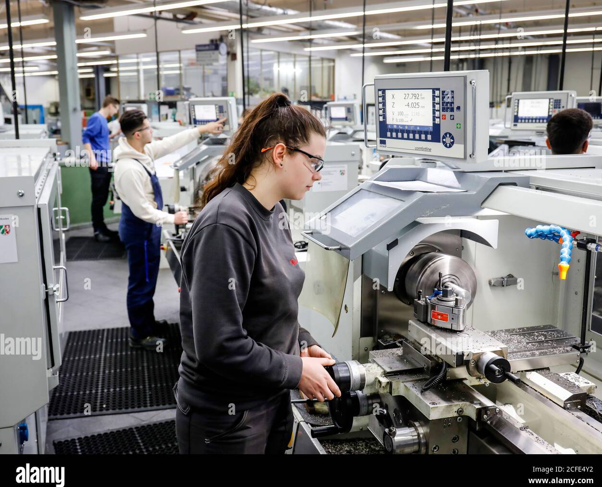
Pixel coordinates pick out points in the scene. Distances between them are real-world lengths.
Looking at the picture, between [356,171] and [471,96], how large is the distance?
7.49ft

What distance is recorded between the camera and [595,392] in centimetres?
219

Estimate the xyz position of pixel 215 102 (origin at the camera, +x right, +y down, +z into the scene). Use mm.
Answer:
(-713, -1174, 4686)

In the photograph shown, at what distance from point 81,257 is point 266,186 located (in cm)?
590

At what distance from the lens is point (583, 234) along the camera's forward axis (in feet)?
5.71

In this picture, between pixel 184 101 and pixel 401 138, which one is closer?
pixel 401 138

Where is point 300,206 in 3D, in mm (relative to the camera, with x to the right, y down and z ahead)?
(-3, -250, 3846)

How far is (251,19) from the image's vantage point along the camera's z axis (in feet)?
30.7

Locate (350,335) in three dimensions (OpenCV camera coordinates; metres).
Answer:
(0.18, 0.33, 2.02)

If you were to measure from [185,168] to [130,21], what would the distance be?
26.7 feet

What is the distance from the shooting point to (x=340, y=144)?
12.8ft

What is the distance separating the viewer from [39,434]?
255 centimetres

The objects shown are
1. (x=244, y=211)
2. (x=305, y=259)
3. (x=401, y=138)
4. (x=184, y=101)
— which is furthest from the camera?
(x=184, y=101)

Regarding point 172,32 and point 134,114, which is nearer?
point 134,114

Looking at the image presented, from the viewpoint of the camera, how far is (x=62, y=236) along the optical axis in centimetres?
386

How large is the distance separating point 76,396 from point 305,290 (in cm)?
207

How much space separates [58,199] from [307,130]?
2.43m

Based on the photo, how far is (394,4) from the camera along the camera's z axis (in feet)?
24.2

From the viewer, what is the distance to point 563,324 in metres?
2.29

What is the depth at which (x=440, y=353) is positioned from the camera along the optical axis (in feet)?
5.03

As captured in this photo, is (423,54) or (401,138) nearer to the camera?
(401,138)

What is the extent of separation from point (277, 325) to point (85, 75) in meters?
22.9

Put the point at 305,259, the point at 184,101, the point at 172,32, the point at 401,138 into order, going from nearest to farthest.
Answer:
the point at 401,138 < the point at 305,259 < the point at 184,101 < the point at 172,32
